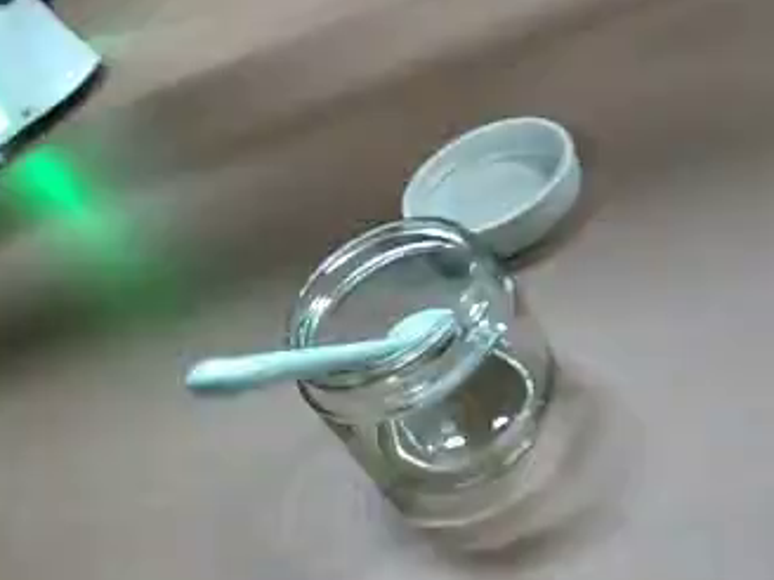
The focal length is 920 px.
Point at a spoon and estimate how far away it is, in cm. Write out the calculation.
Location: (220, 373)
Endpoints: (186, 386), (453, 325)
Apparent size = sqrt((453 - 186)^2 + (386 - 325)^2) = 274 px
Physical size: about 8.0 cm
Distance = focal length * physical size / apparent size = 920 * 8.0 / 274 = 26.9 cm
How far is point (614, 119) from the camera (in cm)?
45.0
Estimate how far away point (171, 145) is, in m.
0.666
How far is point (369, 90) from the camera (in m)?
0.591
